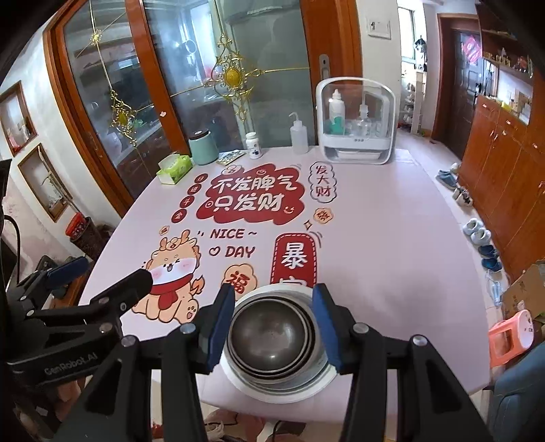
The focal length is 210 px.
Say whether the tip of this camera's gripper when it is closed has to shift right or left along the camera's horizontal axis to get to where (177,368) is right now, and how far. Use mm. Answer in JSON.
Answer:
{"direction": "left", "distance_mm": 37}

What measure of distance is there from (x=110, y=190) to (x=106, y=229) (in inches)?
16.61

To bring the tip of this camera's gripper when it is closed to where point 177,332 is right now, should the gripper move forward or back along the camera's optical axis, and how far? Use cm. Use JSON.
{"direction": "back", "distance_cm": 5.2}

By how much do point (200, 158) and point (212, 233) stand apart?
427mm

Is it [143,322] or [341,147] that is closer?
[143,322]

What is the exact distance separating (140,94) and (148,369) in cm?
114.5

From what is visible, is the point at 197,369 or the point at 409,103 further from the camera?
the point at 409,103

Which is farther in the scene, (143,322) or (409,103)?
(409,103)

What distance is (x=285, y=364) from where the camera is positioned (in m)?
0.24

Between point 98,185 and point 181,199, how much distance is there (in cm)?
105.3

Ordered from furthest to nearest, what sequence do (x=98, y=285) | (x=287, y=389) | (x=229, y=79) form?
(x=229, y=79) → (x=98, y=285) → (x=287, y=389)

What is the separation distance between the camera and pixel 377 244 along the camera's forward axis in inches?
17.34

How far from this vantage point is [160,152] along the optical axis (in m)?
0.97

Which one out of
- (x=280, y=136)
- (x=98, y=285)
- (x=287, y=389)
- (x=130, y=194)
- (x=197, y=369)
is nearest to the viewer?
(x=197, y=369)

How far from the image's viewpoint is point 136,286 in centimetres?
11.2

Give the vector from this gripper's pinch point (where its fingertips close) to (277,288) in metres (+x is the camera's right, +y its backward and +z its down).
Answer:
(0.006, -0.263, 0.069)

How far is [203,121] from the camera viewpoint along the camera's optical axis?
78.9 cm

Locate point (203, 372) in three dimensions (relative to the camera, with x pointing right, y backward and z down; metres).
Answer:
(-0.029, -0.070, 0.058)

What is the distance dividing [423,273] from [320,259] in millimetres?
245

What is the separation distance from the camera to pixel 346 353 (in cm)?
7.3

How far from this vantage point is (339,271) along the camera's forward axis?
41.5cm

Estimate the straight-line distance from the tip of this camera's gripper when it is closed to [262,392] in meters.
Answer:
0.26

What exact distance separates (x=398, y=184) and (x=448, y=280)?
349 millimetres

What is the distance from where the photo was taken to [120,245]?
57.6 centimetres

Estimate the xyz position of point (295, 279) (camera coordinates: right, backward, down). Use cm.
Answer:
(4.6, -41.9, 9.5)

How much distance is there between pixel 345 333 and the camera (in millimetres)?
81

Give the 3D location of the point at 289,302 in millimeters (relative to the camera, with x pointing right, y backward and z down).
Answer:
(24, -305, 104)
